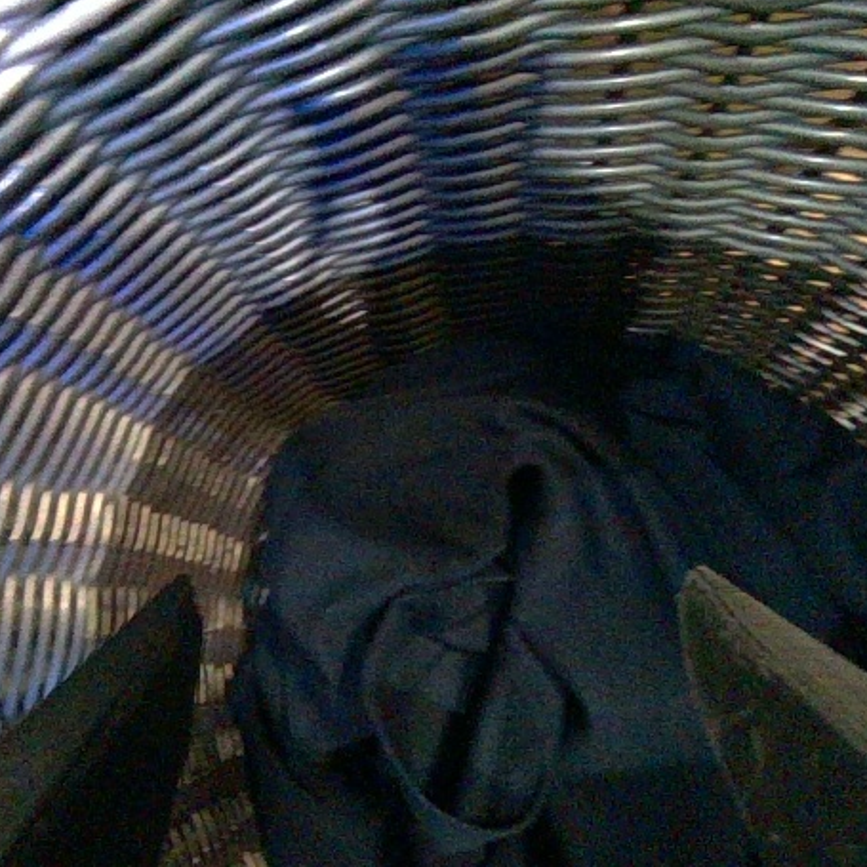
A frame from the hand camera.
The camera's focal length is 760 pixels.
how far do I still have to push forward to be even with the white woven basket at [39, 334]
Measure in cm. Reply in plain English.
Along the gripper's pointing direction, the white woven basket at [39, 334] lies ahead of the fingertips by 10.9 cm.
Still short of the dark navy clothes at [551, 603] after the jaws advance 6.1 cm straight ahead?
yes
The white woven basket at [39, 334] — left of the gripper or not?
yes
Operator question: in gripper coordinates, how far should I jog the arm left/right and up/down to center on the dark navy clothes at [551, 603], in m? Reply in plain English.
In the gripper frame, pointing the fingers straight at the dark navy clothes at [551, 603] calls for a shift of 0.052 m to the right and 0.100 m down.
